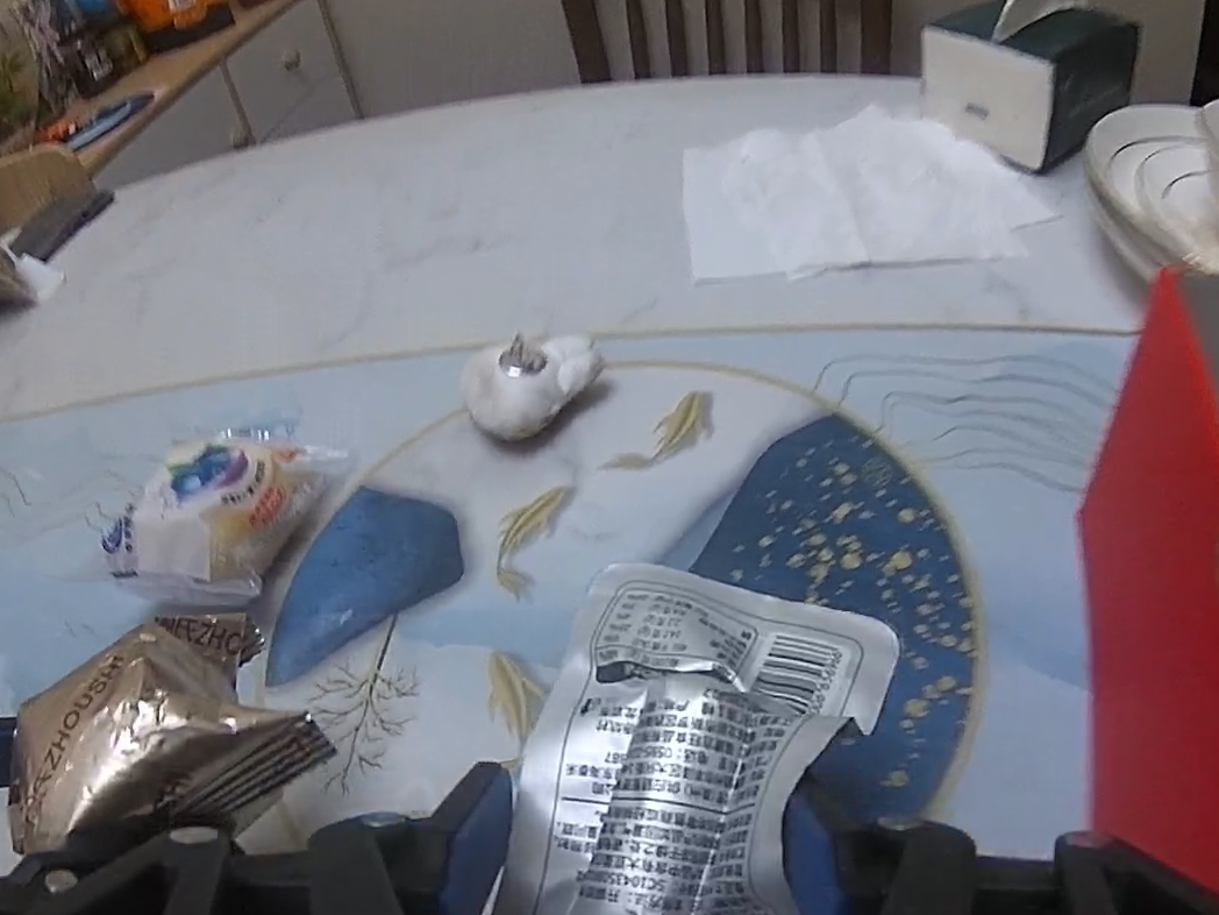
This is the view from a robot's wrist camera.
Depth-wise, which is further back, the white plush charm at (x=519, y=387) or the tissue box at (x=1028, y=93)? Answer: The tissue box.
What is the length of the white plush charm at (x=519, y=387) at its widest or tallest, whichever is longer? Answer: 5.8 cm.
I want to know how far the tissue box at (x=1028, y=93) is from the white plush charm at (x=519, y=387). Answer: 32.9 cm.
